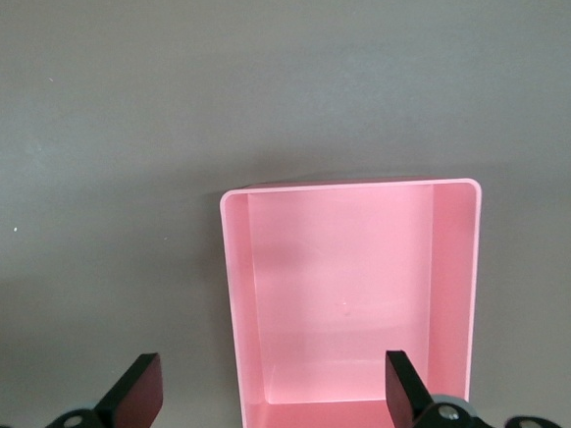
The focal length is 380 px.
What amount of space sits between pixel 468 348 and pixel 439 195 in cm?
16.7

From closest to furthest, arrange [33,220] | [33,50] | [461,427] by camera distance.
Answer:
[461,427]
[33,50]
[33,220]

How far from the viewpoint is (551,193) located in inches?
17.12

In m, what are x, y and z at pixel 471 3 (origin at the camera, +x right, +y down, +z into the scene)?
(0.197, -0.223, 0.395)

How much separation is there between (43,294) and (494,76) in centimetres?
60.4

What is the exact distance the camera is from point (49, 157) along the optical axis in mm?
452

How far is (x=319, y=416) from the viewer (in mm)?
486

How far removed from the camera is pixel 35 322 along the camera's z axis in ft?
1.65

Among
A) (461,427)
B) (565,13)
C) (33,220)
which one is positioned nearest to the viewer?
(461,427)

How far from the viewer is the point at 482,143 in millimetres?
426

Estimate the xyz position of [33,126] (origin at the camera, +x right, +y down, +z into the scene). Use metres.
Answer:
(-0.289, -0.101, 0.445)

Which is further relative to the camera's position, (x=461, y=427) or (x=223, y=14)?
(x=223, y=14)

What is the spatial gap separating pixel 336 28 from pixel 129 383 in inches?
15.53

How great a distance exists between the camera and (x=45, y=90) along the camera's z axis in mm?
435

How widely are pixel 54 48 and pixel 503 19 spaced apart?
1.603ft

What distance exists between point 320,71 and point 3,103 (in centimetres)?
36.1

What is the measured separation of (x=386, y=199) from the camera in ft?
1.46

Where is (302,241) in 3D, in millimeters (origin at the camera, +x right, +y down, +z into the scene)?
(21, 34, 461)

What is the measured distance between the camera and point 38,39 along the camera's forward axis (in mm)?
424

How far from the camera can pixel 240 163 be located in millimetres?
444

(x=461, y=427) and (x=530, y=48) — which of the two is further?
(x=530, y=48)

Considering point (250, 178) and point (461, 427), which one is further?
point (250, 178)

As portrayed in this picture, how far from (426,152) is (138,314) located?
408 mm
